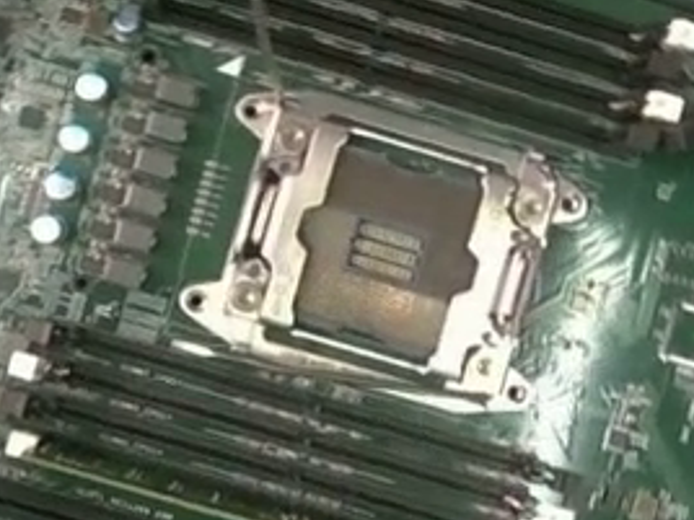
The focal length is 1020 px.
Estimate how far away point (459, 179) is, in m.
0.289
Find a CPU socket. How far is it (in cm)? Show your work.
Location: (389, 236)
Edges: (243, 211), (532, 294)
Size in pixels = sqrt((532 - 243)**2 + (294 - 211)**2) = 301 px
Actual size ~ 8.5 cm
Distance from the camera = focal length * actual size / size in pixels = 1020 * 8.5 / 301 = 28.8 cm
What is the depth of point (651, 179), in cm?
29.3
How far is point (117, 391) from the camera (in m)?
0.287
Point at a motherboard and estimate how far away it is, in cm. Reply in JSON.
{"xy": [280, 241], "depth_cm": 28.5}
